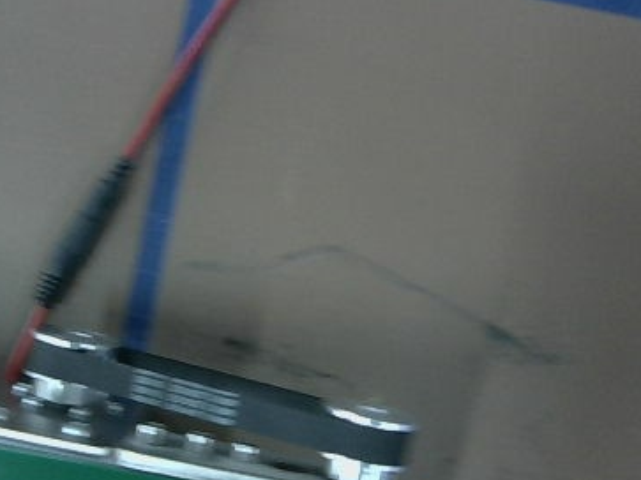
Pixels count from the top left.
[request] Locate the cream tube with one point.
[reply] can't see any cream tube
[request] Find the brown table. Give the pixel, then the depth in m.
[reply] (541, 150), 0.304 metres
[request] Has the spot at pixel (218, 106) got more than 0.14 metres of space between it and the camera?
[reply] yes
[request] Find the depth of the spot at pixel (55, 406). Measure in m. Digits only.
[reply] 0.248
